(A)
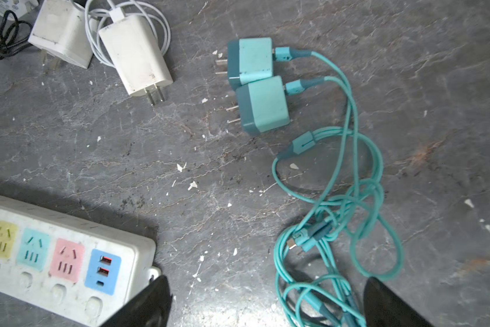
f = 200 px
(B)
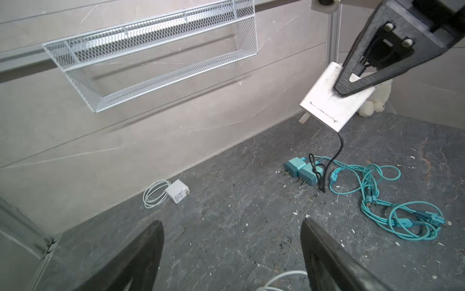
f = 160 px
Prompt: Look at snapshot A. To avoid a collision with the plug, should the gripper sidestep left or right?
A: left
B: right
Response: B

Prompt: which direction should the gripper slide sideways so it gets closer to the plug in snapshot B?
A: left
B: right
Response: B

